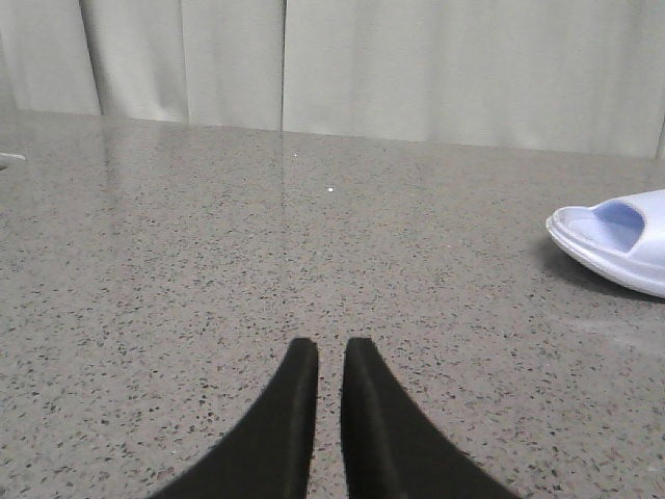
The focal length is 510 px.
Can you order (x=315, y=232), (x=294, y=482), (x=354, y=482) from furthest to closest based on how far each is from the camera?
(x=315, y=232) → (x=354, y=482) → (x=294, y=482)

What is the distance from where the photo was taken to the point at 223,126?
62.8 centimetres

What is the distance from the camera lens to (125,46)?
609mm

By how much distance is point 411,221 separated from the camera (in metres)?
0.394

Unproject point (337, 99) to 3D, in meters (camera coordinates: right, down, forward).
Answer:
(0.005, -0.151, 0.596)

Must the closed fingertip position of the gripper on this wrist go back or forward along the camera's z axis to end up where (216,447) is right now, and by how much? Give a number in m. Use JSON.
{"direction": "back", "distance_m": 0.046}

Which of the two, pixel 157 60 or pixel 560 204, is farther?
pixel 157 60

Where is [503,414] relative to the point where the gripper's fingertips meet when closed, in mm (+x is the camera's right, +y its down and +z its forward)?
(72, 45, 100)

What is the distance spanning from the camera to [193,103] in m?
0.621

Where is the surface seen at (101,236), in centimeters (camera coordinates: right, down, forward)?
(-15.7, 0.5, 34.9)

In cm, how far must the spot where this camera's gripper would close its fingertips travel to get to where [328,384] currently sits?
11.8

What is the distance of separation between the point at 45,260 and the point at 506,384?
0.273 meters

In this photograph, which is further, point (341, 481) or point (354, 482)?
point (341, 481)

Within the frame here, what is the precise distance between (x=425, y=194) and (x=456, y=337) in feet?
0.669

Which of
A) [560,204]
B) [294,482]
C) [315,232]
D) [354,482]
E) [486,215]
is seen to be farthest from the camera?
[560,204]

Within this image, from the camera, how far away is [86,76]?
625 mm

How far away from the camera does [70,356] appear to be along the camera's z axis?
0.237 meters

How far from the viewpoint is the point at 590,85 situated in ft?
1.861

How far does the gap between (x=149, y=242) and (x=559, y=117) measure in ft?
1.540

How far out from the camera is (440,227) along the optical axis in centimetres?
38.8

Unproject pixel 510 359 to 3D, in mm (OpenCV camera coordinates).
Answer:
(86, 63, 249)

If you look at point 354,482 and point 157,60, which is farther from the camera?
point 157,60

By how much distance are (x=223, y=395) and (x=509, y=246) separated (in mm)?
230

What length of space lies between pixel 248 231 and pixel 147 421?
17.9cm

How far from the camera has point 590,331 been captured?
0.274m

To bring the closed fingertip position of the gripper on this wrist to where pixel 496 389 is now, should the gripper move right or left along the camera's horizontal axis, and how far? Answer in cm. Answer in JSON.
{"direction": "right", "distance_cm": 7.3}

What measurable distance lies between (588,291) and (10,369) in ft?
1.013
